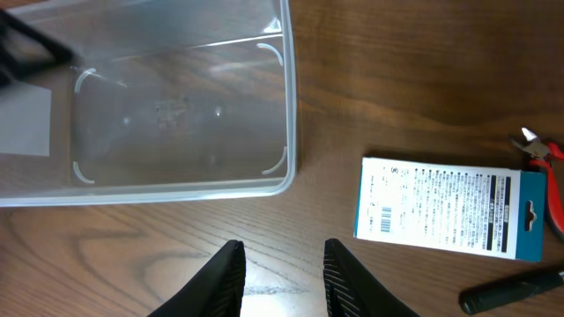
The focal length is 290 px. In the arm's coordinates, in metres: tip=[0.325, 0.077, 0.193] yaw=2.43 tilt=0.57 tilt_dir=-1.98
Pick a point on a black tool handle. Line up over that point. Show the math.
Black tool handle: pixel (500, 293)
Spot straight below the gripper: (318, 213)
Offset right in the picture ≈ 0.159 m
Offset up in the picture ≈ -0.065 m
Picture right, in the arm's axes = (cos(yaw), sin(yaw)) = (cos(2.43), sin(2.43)) = (-0.757, 0.653)
Picture up, in the arm's axes = (-sin(yaw), cos(yaw)) = (-0.653, -0.757)
Move = offset right × picture right + offset up × picture up = 0.159 × (-0.757, 0.653) + (-0.065) × (-0.653, -0.757) = (-0.078, 0.153) m
Goal = tip + move = (0.325, 0.077) + (-0.078, 0.153) = (0.247, 0.230) m
Length of the move = √((-0.078)² + 0.153²) = 0.172 m
Already lined up (within 0.02 m)? 0.172 ≥ 0.02, so no
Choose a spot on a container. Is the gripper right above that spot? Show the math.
Container: pixel (157, 123)
Spot straight below the gripper: (318, 213)
Offset right in the picture ≈ -0.189 m
Offset up in the picture ≈ 0.103 m
Picture right, in the arm's axes = (cos(yaw), sin(yaw)) = (cos(2.43), sin(2.43)) = (-0.757, 0.653)
Picture up, in the arm's axes = (-sin(yaw), cos(yaw)) = (-0.653, -0.757)
Move = offset right × picture right + offset up × picture up = -0.189 × (-0.757, 0.653) + 0.103 × (-0.653, -0.757) = (0.076, -0.201) m
Goal = tip + move = (0.325, 0.077) + (0.076, -0.201) = (0.401, -0.124) m
Length of the move = √(0.076² + (-0.201)²) = 0.215 m
Lined up (within 0.02 m)? 0.215 ≥ 0.02, so no
